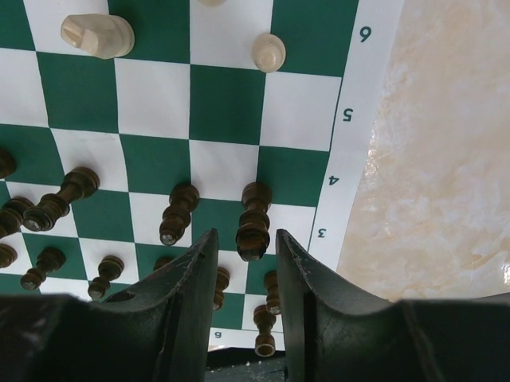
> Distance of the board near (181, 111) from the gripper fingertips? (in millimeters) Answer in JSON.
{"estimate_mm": 72}
